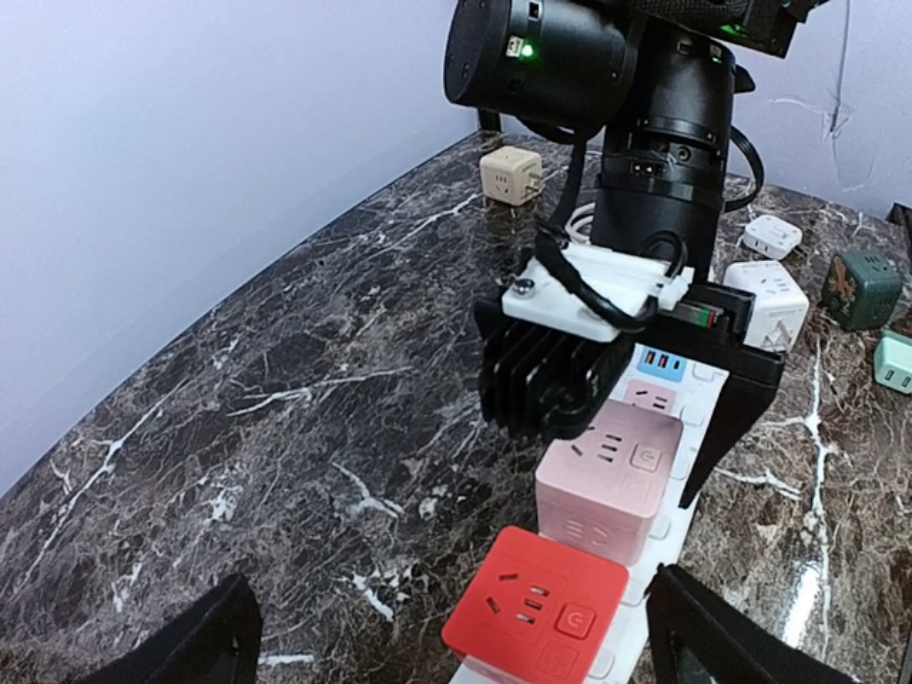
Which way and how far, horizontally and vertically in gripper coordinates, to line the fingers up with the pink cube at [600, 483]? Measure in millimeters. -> The gripper should go 66 millimeters to the right and 53 millimeters down.
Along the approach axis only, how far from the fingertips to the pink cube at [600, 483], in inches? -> Around 3.9 inches forward.
